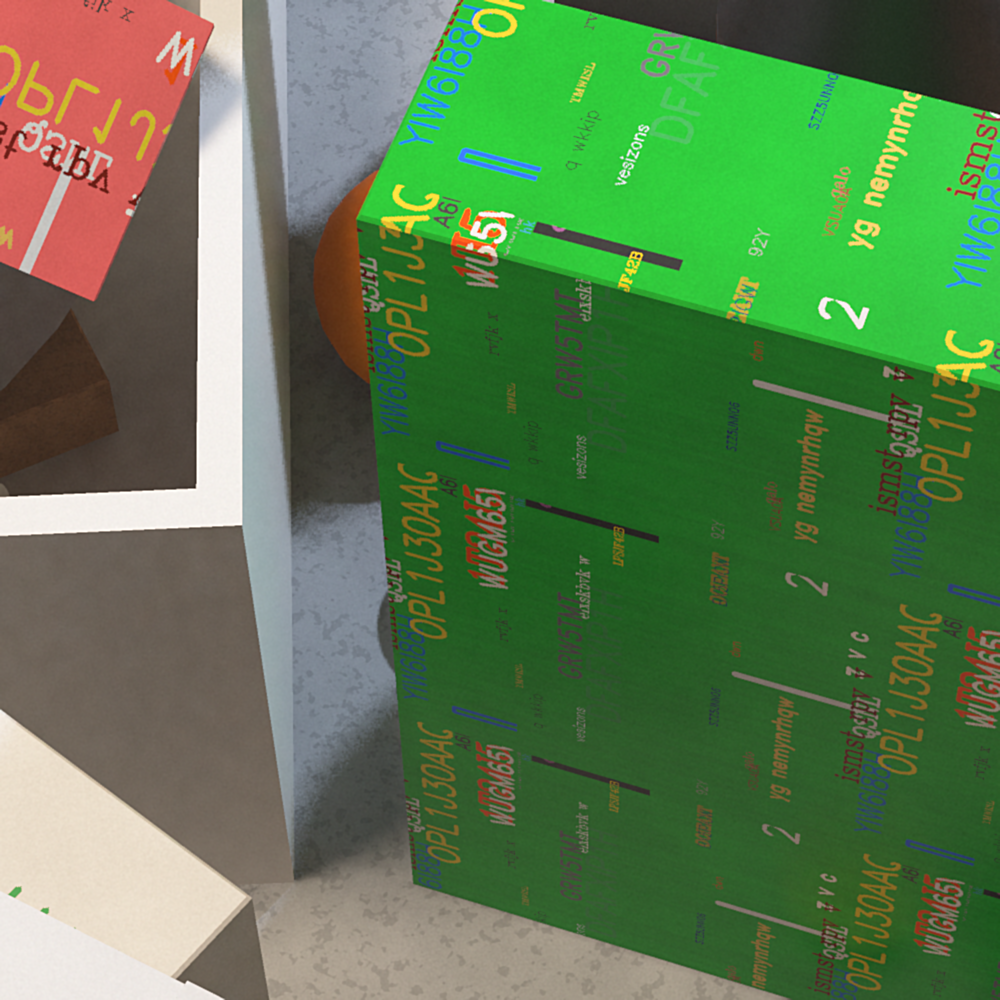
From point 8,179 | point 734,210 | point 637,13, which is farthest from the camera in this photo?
point 637,13

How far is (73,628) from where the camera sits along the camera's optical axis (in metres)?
0.80

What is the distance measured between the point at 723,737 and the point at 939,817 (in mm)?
51

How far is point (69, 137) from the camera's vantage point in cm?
80.0

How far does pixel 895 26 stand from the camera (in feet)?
2.58

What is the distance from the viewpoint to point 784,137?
0.68 meters

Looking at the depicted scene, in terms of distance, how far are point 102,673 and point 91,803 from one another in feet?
0.35

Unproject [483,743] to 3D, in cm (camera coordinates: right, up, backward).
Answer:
(-0.4, -5.8, -83.2)

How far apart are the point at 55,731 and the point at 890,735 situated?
0.20 m

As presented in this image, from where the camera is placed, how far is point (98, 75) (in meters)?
0.80

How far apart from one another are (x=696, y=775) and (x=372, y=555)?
0.18m

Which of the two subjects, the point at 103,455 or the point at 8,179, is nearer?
the point at 8,179

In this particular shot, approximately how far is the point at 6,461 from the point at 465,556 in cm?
24.5

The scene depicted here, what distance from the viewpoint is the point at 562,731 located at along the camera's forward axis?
0.81 m

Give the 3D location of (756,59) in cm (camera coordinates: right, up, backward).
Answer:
(5.1, 8.7, -69.4)

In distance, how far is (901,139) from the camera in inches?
26.87

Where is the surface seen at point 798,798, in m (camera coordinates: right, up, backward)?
(0.068, -0.068, -0.802)

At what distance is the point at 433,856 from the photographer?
891 millimetres

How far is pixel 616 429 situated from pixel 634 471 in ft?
0.04

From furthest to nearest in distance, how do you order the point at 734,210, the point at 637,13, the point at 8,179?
the point at 637,13 > the point at 8,179 > the point at 734,210

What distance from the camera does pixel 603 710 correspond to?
799mm

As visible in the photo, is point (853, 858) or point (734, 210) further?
point (853, 858)
